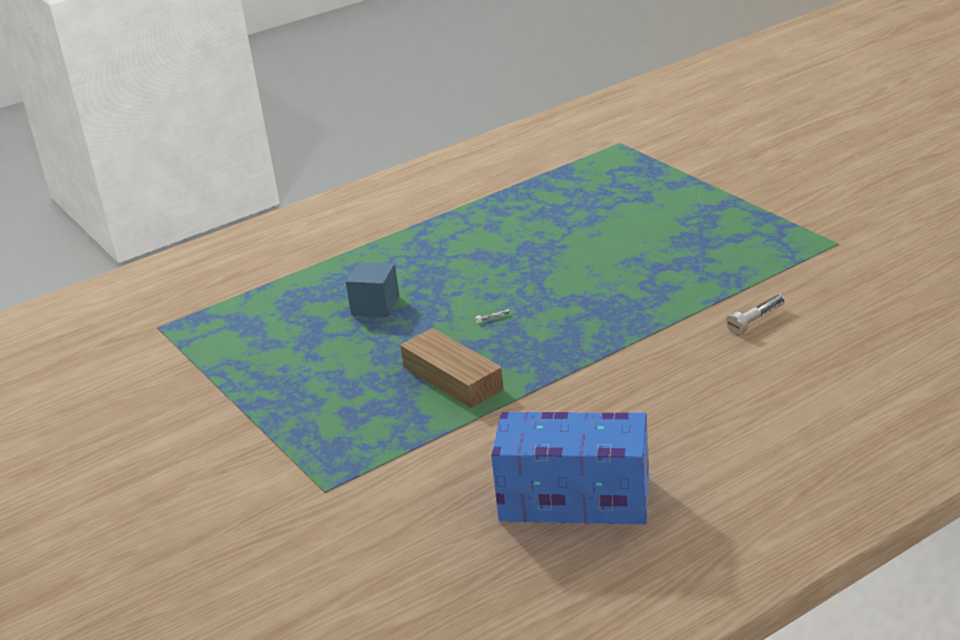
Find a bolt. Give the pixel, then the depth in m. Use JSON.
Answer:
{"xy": [742, 320], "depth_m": 1.394}

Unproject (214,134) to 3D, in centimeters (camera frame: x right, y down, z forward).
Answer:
(-68.5, -47.9, 361.8)

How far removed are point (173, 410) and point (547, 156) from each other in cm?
64.4

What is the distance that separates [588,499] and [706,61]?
3.377 feet

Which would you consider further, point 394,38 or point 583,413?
point 394,38

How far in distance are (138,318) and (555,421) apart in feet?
1.892

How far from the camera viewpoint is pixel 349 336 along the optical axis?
1473mm

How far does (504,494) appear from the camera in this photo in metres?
1.179

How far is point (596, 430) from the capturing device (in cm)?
117.4

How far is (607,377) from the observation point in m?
1.366

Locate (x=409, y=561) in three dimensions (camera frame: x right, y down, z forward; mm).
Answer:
(-59, 201, 1165)

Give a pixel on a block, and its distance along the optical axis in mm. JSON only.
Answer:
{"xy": [452, 367], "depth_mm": 1355}

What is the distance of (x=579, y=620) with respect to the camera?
108.7 cm

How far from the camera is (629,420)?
3.876 feet

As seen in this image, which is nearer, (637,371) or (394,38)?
(637,371)

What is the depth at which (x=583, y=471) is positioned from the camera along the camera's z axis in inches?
45.44

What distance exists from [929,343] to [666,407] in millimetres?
273

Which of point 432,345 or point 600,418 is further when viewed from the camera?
point 432,345

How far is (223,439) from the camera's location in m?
1.339
